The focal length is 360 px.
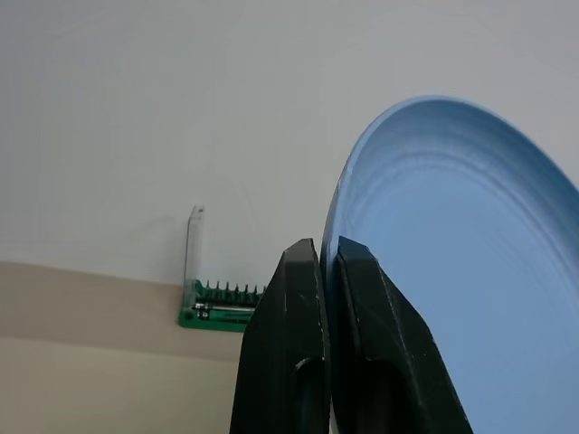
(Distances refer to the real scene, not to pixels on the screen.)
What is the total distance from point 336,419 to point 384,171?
9.5 centimetres

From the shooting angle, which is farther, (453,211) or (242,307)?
(242,307)

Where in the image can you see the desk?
[99, 380]

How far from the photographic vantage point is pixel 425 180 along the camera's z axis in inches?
6.27

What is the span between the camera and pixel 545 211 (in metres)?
0.19

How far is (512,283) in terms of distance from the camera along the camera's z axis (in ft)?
0.57

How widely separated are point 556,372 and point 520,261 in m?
0.05

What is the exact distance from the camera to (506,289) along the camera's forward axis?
0.553ft

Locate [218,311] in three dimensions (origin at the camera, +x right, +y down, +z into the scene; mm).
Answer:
(-109, 140, 539)

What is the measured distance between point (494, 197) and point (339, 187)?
122 millimetres

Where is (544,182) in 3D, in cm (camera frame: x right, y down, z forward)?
(13.8, -2.0, 19.2)

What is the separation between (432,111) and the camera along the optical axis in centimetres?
15.8

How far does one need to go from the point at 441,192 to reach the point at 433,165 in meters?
0.01

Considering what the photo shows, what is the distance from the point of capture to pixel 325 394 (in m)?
0.06

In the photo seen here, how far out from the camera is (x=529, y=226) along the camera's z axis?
19.0 centimetres

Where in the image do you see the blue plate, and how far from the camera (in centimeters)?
(471, 271), 16.1 centimeters

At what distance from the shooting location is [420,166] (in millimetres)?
158

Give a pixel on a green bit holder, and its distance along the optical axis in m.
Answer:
(221, 309), 0.548 m

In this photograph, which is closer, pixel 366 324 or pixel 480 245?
pixel 366 324
